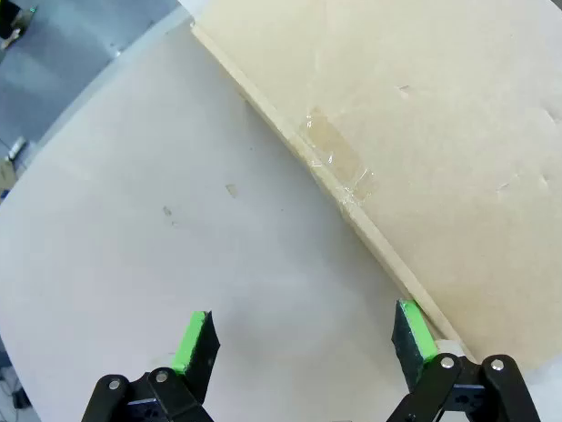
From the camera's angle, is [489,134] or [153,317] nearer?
[489,134]

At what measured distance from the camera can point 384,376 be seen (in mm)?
226

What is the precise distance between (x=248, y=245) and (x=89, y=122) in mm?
194

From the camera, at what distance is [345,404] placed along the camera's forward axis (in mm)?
229

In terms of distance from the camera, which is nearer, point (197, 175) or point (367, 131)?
point (367, 131)

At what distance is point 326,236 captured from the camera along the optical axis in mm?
242

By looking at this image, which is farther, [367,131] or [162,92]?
[162,92]

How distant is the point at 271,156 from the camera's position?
253mm

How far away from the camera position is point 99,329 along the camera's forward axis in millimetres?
242

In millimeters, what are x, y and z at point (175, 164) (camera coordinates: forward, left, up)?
(260, 87, 39)

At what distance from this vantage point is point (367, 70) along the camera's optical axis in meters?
0.169

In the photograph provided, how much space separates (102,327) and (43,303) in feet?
0.237

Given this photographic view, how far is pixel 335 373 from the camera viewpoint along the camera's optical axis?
23.3cm

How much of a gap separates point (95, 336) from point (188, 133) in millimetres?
194

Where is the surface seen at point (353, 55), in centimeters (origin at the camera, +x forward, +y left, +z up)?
(17.1, -4.2, 8.9)

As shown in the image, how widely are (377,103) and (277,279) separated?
142mm

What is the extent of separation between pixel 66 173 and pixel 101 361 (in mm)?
176

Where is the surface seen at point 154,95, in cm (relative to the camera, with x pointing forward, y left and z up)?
(27.2, 11.4, 10.5)

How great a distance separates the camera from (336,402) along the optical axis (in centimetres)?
23.0

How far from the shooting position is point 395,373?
0.226 meters

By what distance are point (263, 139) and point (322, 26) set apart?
103 mm
